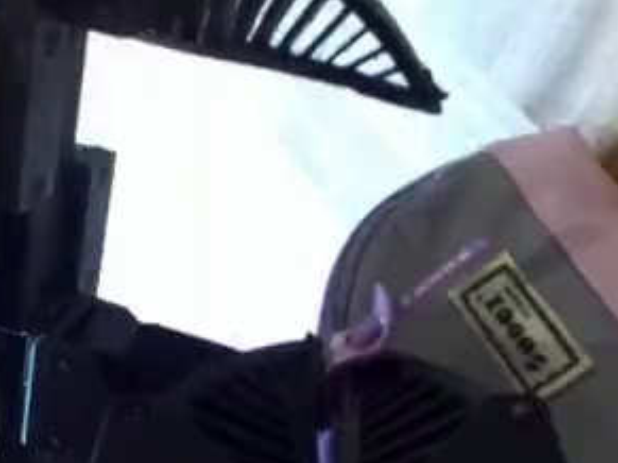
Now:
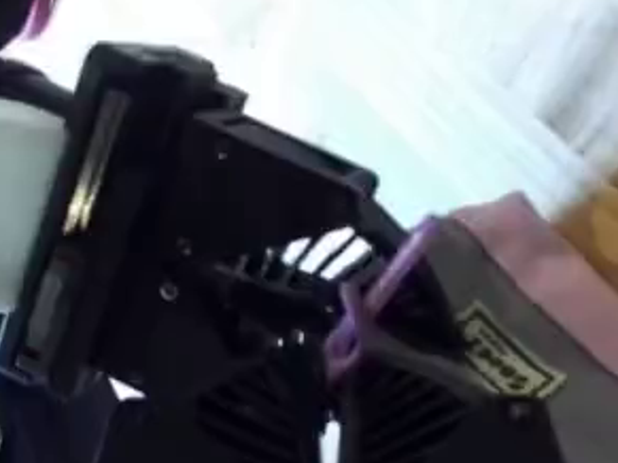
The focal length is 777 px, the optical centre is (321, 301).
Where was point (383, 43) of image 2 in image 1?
hidden
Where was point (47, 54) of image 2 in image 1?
hidden
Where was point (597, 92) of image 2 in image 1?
[579, 79]
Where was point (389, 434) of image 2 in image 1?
on the gripper
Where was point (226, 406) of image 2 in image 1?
on the gripper
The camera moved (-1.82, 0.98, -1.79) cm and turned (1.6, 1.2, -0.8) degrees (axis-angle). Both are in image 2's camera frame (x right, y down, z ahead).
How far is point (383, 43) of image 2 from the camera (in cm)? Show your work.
Match in image 1: hidden, so can't triangulate
Estimated depth ≈ 35.2 cm
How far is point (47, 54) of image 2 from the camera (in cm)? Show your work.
Match in image 1: hidden, so can't triangulate
Estimated depth ≈ 63.8 cm
